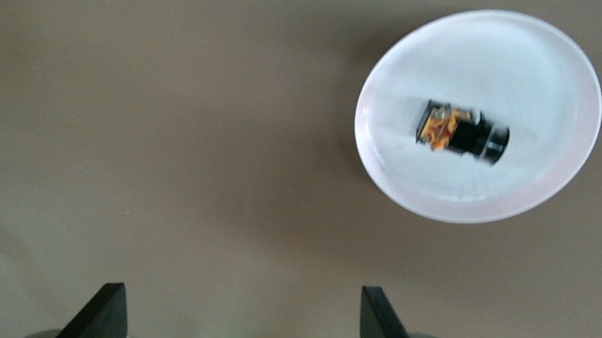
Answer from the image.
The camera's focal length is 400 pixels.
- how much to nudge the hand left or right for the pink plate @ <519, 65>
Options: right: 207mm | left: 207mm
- right: 207mm
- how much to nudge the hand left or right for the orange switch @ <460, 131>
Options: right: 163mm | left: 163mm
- right: 163mm
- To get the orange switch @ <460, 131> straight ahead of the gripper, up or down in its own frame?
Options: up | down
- up
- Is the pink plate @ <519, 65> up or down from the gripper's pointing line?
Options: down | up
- up
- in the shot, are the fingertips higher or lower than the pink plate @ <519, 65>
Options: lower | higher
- lower
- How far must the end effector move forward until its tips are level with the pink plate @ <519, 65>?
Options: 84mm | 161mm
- 161mm
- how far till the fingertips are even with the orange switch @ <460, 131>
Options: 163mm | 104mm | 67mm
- 163mm
